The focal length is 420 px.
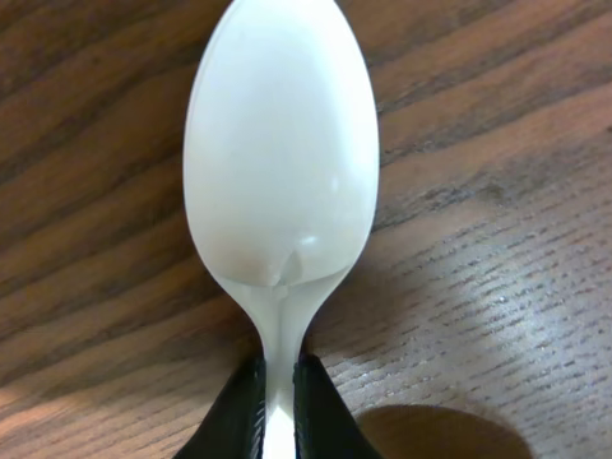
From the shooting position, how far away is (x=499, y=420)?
0.355 feet

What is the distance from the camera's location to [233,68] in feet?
0.236

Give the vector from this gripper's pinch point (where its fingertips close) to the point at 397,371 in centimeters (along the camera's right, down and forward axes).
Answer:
(3.0, 0.0, 0.6)

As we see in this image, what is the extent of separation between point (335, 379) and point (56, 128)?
81mm

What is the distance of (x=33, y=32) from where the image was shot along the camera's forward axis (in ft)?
0.229

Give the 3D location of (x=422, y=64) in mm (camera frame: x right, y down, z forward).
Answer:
(22, -31, 79)

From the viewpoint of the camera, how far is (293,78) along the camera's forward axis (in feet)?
0.240

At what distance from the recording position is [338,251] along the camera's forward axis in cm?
8.5

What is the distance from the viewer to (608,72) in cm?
8.3

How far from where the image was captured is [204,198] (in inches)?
3.08

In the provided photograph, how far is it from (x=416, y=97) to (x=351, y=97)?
0.55 inches

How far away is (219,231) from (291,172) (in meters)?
0.018

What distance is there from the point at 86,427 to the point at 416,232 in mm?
91

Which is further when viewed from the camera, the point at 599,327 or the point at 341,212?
the point at 599,327

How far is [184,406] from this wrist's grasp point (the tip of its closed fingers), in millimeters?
23

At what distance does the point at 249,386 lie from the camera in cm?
8.0

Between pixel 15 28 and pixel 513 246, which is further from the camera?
pixel 513 246

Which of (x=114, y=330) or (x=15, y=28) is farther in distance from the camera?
(x=114, y=330)

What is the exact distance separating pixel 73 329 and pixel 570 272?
4.40 inches

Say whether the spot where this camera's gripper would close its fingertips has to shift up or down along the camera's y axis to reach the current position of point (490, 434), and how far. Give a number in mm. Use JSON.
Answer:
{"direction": "down", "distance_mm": 19}

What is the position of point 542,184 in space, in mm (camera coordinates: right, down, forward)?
(49, -9, 89)

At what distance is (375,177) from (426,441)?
0.072 metres

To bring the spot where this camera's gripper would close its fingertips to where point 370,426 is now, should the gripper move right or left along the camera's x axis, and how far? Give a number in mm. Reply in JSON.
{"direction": "right", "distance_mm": 24}

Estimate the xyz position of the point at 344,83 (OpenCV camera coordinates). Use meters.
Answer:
(0.007, -0.026, 0.075)

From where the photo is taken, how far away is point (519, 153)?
8.6 centimetres
